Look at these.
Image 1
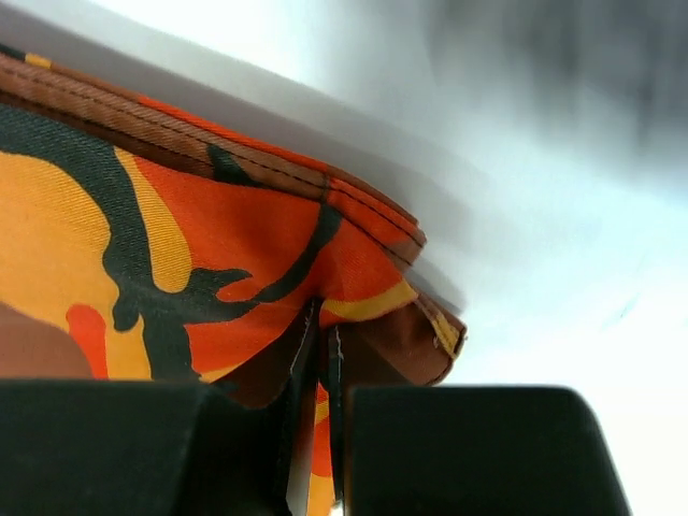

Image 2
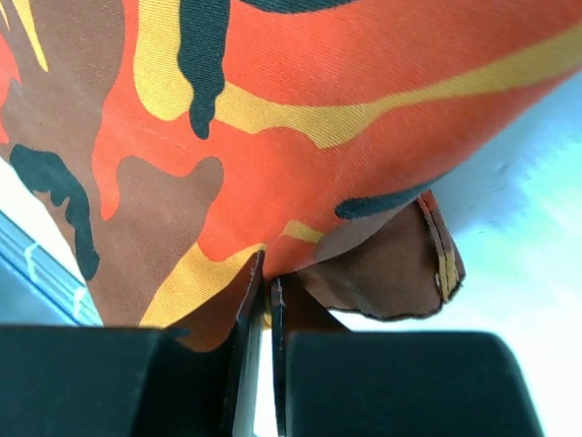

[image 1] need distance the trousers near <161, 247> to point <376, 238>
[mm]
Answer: 61
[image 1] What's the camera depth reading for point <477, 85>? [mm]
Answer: 110
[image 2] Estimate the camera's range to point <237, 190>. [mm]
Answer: 145
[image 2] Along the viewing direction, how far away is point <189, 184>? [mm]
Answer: 157
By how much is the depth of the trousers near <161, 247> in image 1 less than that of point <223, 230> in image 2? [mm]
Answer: 42
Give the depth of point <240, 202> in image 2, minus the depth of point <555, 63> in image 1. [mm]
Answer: 43
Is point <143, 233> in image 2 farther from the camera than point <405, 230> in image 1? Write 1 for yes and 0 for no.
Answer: 1
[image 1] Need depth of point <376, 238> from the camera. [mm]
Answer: 123
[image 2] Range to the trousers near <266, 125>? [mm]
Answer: 122
